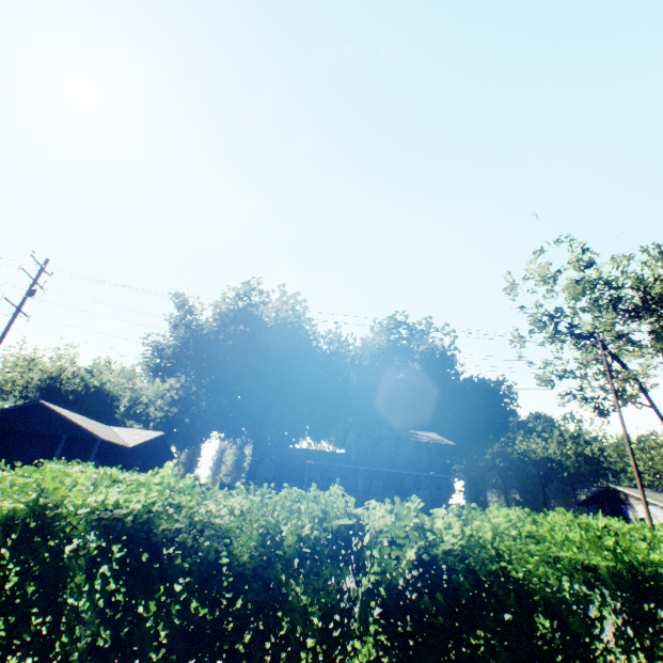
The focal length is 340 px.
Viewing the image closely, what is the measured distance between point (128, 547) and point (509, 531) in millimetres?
2900

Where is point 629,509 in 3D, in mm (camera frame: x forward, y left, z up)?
(36933, -32583, -19612)

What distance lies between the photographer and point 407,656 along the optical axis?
2.24 m

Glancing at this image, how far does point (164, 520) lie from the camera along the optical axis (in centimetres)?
256

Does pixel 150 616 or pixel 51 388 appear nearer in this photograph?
pixel 150 616

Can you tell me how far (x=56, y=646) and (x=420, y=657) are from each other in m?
2.35

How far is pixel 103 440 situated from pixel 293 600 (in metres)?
29.5

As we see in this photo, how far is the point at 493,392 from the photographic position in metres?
54.7

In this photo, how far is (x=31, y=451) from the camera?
2996cm

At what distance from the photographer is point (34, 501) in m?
2.48

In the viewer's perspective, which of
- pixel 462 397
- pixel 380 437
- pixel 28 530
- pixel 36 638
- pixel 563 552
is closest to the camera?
pixel 36 638

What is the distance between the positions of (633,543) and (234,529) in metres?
3.43

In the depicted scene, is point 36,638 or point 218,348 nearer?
point 36,638

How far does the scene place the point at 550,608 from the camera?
7.99 ft

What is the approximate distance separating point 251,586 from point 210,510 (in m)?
0.59

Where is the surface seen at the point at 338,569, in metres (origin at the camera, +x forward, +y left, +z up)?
(3.13, -0.07, -2.20)

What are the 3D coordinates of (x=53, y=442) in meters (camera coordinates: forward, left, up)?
(30.22, 24.31, -9.83)

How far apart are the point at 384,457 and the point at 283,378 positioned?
2333 centimetres

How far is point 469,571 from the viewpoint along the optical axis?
8.40ft

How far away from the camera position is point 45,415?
1041 inches

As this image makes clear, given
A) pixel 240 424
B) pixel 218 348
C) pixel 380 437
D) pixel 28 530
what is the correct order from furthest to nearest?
pixel 240 424
pixel 218 348
pixel 380 437
pixel 28 530

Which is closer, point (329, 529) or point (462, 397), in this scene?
point (329, 529)

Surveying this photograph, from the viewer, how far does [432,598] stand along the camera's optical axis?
2.54 m
